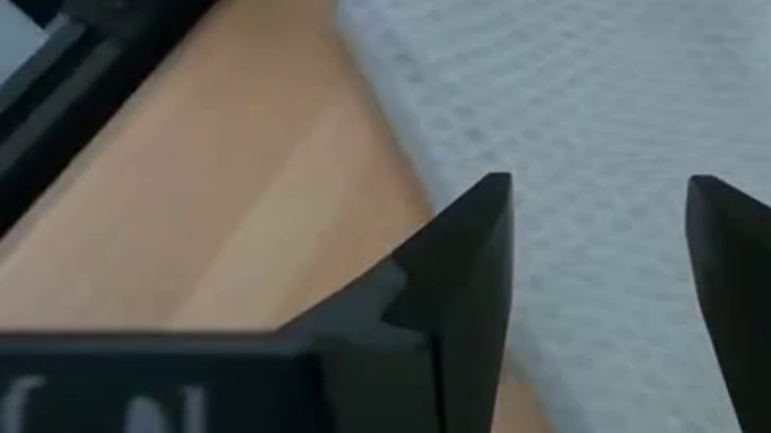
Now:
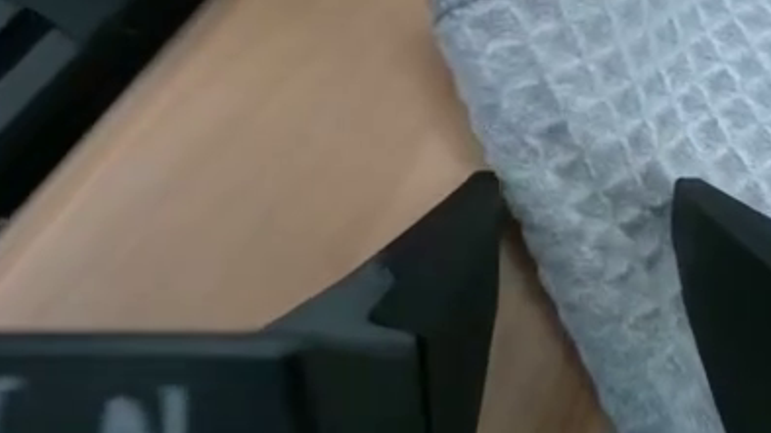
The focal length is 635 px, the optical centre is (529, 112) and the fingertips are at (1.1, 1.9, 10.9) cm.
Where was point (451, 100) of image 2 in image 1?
[349, 72]
